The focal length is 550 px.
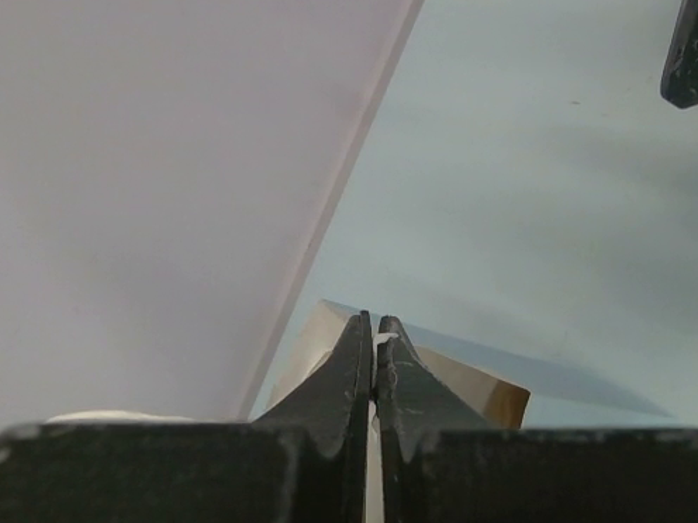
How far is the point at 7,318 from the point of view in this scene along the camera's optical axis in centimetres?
48.1

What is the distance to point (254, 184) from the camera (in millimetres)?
607

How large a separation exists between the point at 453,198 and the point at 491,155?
0.186ft

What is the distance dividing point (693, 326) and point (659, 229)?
8.0cm

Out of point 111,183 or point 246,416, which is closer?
point 111,183

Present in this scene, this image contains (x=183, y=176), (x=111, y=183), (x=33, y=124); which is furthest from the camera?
(x=183, y=176)

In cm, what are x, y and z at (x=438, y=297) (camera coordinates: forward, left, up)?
(53.2, -8.7, -3.5)

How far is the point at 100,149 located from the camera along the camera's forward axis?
494mm

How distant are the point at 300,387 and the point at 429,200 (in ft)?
1.611

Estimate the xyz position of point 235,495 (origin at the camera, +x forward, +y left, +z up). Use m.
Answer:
(0.032, 0.007, -0.014)

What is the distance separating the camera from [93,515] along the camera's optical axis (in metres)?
0.032

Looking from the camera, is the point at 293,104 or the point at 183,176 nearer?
the point at 183,176

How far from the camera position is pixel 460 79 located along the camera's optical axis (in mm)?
588

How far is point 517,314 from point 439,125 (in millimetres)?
229

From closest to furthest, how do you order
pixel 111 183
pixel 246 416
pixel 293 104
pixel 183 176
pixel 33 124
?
pixel 33 124, pixel 111 183, pixel 183 176, pixel 293 104, pixel 246 416

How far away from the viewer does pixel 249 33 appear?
1.821 feet

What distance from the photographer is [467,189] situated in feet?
1.783

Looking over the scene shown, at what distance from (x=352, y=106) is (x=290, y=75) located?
0.318 ft

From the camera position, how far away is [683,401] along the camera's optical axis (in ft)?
1.234

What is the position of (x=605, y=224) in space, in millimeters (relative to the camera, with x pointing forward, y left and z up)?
(446, -215, 31)

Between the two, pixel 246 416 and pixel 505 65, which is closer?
pixel 505 65

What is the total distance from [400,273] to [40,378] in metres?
0.352

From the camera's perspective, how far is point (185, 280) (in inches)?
22.97
